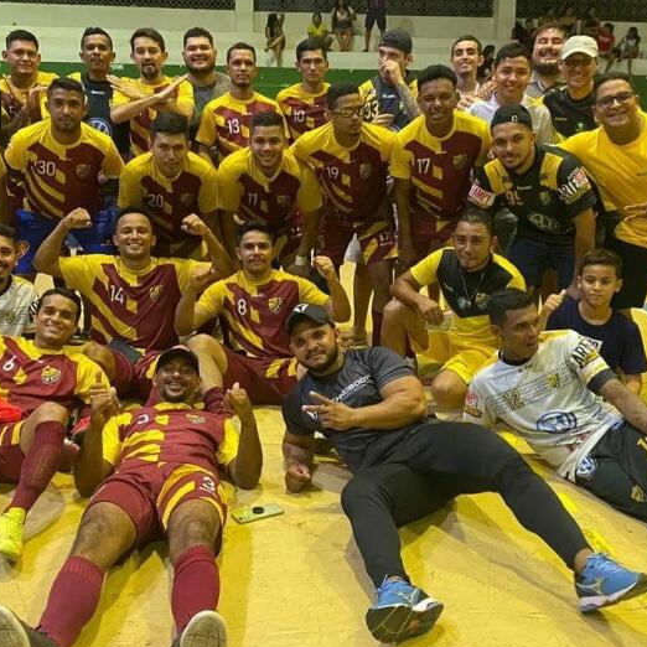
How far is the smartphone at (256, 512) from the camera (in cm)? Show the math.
Opposite edges: (231, 518), (281, 507)
Real size across the view ≈ 24.3 cm
Apparent size = √((281 - 231)² + (518 - 507)²) = 51 px
Focal length ≈ 730 px
Depth = focal length × real size / apparent size = 730 × 24.3 / 51 = 347.8 cm
